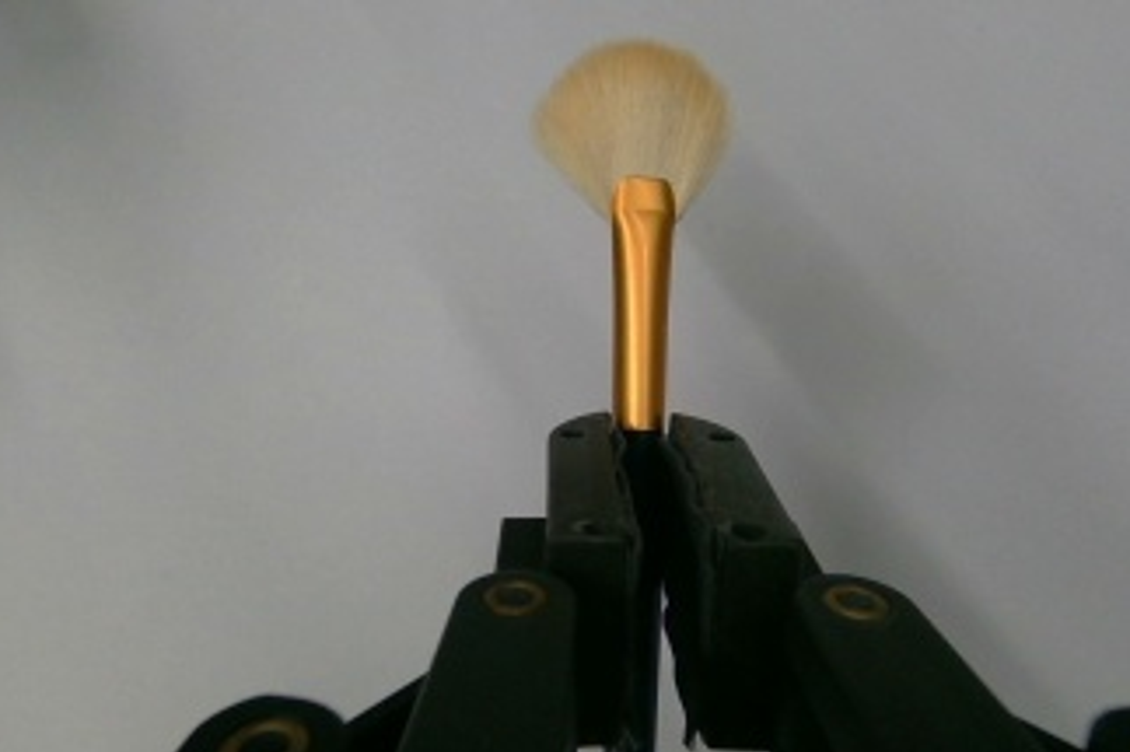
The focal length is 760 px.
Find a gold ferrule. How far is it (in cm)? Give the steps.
Location: (641, 295)
Endpoints: (641, 176), (641, 431)
Apparent size = 431 - 176 = 255 px
Actual size: about 3.0 cm
Depth = focal length * actual size / apparent size = 760 * 3.0 / 255 = 8.9 cm
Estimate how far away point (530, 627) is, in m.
0.07
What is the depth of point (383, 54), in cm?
20.3
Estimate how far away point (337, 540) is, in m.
0.17
